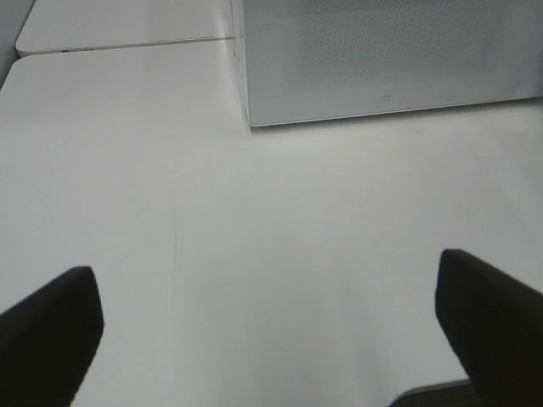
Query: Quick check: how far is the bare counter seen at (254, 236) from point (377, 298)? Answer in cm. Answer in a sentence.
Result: It comes to 13 cm.
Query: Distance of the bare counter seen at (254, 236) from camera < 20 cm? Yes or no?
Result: no
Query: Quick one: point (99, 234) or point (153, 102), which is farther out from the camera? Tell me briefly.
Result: Point (153, 102).
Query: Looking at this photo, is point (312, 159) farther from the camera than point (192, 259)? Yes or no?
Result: yes
